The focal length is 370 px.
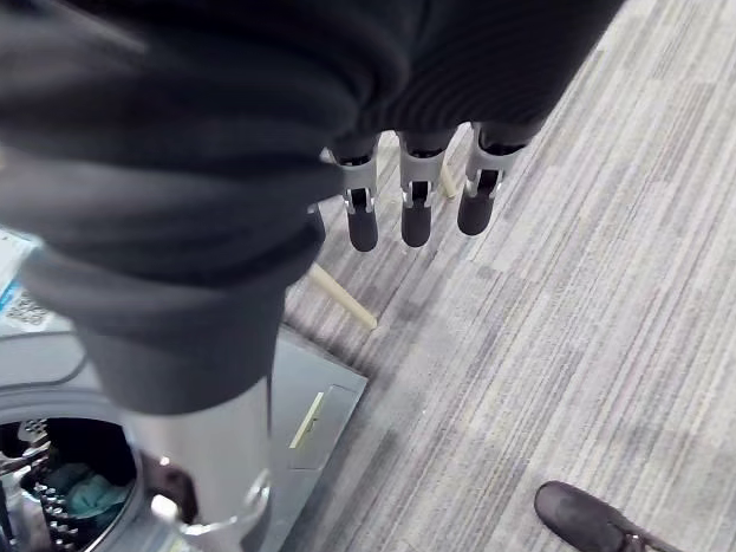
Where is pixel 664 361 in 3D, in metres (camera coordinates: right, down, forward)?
(0.393, 0.114, 0.507)

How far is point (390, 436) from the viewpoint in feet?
1.935

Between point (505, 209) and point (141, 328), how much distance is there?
2.348ft

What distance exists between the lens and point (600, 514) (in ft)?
1.425

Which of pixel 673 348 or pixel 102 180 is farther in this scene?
pixel 673 348

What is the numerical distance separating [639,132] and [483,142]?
2.327 feet

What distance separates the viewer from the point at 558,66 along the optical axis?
7.4 cm

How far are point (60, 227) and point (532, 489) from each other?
1.962 feet

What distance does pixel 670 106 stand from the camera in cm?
66.2

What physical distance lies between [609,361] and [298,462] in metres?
0.460

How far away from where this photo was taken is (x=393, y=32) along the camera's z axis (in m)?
0.053

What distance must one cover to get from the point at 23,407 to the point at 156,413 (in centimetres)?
29.2

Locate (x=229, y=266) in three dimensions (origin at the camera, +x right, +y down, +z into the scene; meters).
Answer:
(-0.021, -0.001, 0.055)

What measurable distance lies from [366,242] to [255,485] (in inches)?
5.27

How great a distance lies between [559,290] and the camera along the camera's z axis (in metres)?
0.596

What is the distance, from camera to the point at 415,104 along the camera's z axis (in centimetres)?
7.9

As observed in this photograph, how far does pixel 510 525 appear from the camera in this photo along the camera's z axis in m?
0.488

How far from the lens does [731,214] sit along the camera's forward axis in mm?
550

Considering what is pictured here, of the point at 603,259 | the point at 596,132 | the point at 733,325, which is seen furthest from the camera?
the point at 596,132

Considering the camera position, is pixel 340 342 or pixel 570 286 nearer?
pixel 570 286

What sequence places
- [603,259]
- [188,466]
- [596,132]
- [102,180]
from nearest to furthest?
1. [102,180]
2. [188,466]
3. [603,259]
4. [596,132]

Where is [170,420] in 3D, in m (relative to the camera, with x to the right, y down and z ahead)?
(-0.033, 0.024, 0.061)
